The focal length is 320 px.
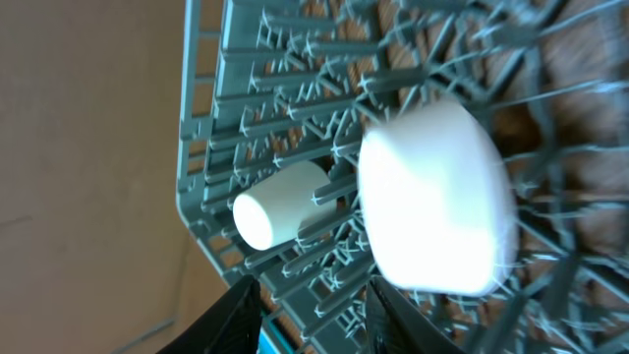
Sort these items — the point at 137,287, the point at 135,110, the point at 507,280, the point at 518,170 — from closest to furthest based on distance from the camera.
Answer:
the point at 518,170, the point at 507,280, the point at 135,110, the point at 137,287

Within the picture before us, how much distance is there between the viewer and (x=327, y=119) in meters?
0.341

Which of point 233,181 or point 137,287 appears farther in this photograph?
point 137,287

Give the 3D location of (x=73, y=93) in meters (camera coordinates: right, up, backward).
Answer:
(-0.283, 0.097, -0.374)

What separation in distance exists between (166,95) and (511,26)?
0.425 metres

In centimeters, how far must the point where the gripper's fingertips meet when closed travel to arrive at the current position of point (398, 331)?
3.6

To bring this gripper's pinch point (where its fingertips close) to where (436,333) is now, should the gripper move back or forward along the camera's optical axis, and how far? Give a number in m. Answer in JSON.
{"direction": "back", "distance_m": 0.034}

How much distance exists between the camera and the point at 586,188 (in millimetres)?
207

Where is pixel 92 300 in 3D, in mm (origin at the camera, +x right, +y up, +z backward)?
(-489, -279, -706)

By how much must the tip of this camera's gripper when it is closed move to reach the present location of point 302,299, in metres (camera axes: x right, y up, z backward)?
(-0.012, -0.129, -0.327)

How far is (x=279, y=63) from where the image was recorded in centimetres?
36.6

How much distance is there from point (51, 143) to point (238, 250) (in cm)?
27.4

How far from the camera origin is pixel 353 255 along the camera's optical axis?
1.222ft

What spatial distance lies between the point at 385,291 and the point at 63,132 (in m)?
0.468

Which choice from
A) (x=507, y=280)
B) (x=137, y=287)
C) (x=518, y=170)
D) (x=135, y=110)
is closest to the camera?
(x=518, y=170)

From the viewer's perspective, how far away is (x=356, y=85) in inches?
12.34

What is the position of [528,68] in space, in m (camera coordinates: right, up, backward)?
(0.145, 0.072, -0.212)

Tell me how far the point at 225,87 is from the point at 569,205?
1.164 ft

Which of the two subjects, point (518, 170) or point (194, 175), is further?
point (194, 175)

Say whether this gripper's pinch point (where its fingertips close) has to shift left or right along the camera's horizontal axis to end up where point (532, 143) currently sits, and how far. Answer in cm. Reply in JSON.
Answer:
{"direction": "right", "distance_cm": 15.4}

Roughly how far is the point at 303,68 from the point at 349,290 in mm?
243

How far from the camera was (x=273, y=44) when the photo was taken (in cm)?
36.2

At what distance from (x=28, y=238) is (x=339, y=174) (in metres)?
0.486

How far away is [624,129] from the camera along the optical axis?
18.6 centimetres

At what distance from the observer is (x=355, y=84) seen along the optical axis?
314 mm

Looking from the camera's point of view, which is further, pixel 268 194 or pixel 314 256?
pixel 314 256

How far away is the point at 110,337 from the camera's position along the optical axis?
0.893 m
